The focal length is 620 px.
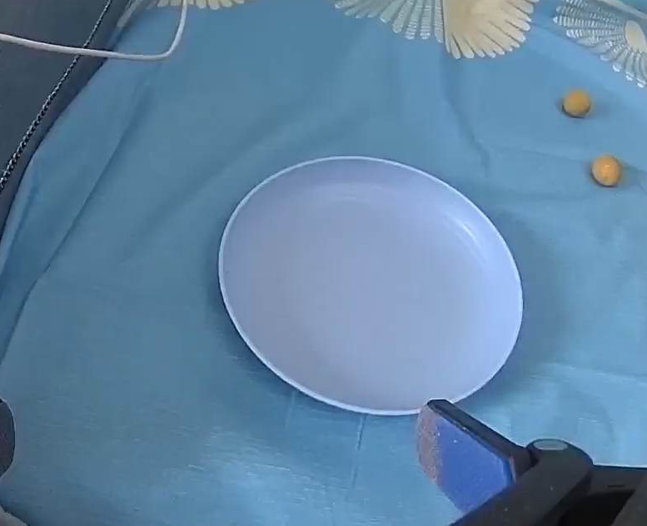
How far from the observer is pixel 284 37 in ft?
1.86

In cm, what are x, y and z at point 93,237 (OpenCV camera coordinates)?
(-15.5, -1.7, 40.0)

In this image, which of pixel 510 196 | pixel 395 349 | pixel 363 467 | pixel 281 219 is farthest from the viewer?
pixel 510 196

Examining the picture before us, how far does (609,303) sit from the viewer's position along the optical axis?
433 mm

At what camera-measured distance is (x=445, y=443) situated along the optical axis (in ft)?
0.42

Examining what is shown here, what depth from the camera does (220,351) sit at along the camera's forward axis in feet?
1.21

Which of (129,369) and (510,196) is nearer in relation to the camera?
(129,369)

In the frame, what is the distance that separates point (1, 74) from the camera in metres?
0.35

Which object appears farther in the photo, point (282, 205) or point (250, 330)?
point (282, 205)

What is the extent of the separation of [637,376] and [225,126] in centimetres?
36.7

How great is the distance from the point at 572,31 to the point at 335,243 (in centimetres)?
42.4

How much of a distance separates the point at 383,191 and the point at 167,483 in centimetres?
25.2

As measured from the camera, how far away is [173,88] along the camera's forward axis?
0.50 m

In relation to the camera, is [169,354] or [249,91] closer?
[169,354]

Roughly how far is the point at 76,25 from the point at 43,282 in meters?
0.23

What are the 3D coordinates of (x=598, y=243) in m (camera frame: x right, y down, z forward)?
(0.224, -0.015, 0.468)

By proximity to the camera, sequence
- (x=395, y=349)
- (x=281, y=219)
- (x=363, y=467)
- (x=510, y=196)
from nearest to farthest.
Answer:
(x=363, y=467) → (x=395, y=349) → (x=281, y=219) → (x=510, y=196)

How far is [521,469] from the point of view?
0.10 metres

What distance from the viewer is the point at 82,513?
0.30m

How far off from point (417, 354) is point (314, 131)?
0.20 metres

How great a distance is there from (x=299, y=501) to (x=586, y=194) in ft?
1.15

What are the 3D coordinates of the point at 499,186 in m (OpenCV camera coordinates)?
(0.145, -0.062, 0.491)

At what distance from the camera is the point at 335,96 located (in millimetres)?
520
